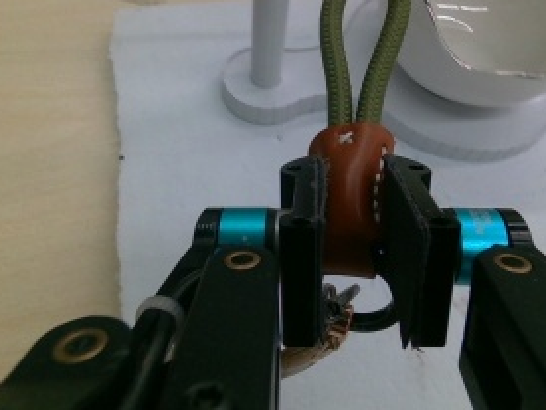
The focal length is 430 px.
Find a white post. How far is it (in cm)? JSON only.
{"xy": [266, 38], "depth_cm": 25.2}
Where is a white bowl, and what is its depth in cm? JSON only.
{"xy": [509, 18], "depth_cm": 30.3}
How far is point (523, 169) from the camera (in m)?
0.295
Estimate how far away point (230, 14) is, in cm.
33.3
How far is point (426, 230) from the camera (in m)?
0.078
